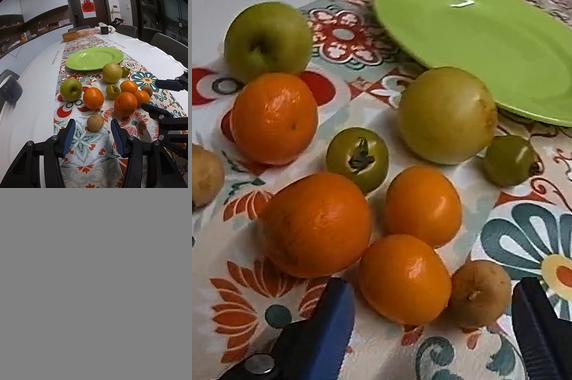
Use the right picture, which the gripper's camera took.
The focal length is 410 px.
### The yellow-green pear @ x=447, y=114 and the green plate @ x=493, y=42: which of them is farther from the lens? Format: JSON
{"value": "green plate"}

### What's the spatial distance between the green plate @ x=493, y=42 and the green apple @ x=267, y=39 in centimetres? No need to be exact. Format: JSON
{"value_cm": 20}

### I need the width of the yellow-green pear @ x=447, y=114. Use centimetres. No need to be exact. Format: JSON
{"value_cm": 5}

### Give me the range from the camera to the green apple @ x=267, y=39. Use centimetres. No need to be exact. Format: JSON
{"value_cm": 18}

